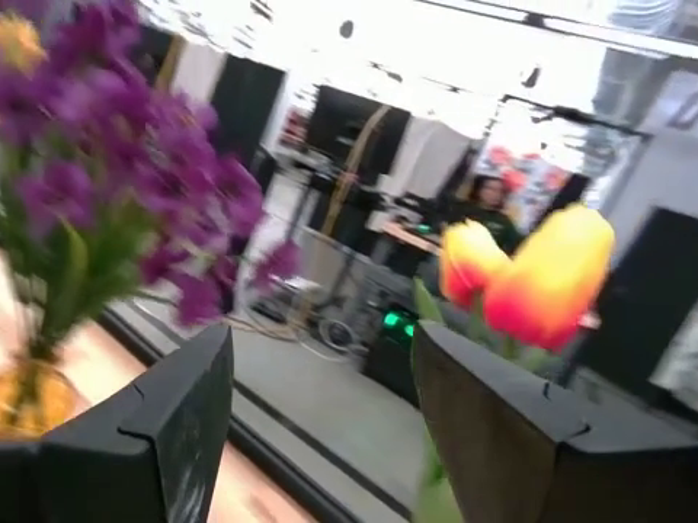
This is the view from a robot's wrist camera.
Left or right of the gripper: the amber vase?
left

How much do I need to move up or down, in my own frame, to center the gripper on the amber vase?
down by 14.3 cm

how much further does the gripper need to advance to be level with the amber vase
16.3 cm

